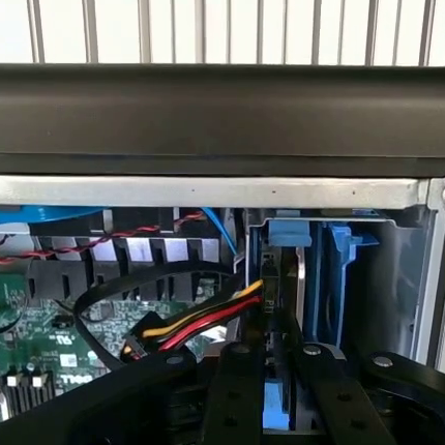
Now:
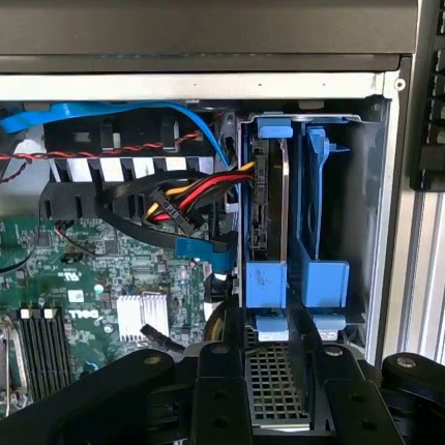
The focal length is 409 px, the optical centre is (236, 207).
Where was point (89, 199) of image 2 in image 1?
[78, 277]
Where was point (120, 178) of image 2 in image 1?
[113, 258]
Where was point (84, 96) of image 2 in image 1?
[59, 201]
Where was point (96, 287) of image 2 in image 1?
[90, 353]
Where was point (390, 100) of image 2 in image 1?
[436, 211]
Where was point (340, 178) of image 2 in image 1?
[366, 267]
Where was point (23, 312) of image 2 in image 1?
[10, 379]
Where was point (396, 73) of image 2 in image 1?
out of view
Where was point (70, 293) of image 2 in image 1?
[63, 357]
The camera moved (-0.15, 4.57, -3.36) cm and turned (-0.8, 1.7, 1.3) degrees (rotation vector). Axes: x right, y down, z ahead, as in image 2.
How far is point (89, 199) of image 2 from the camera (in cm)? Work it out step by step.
Same point in image 1: (78, 277)
Lens distortion: small
Without the rotation = (78, 277) rotated by (0.8, -1.7, -1.3) degrees = (66, 276)
Shift in y = 276 - 199 = 77 px
Pixels from centre = 276 - 207 = 69 px
Depth = (focal length * move down - pixels from centre * move ahead) / shift = (409 * 4.57 - 69 * (-3.36)) / 77 = (1869.13 - (-231.84)) / 77 = 2100.97 / 77 = 27.3 cm
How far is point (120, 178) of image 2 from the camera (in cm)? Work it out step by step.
Same point in image 1: (113, 258)
Lens distortion: small
Without the rotation = (113, 258) rotated by (0.8, -1.7, -1.3) degrees = (101, 256)
Shift in y = 256 - 178 = 78 px
Pixels from centre = 256 - 207 = 49 px
Depth = (focal length * move down - pixels from centre * move ahead) / shift = (409 * 4.57 - 49 * (-3.36)) / 78 = (1869.13 - (-164.64)) / 78 = 2033.77 / 78 = 26.1 cm
